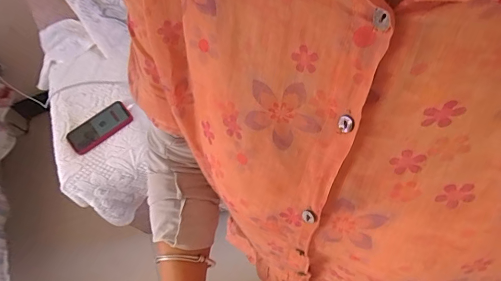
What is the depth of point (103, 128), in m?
0.924
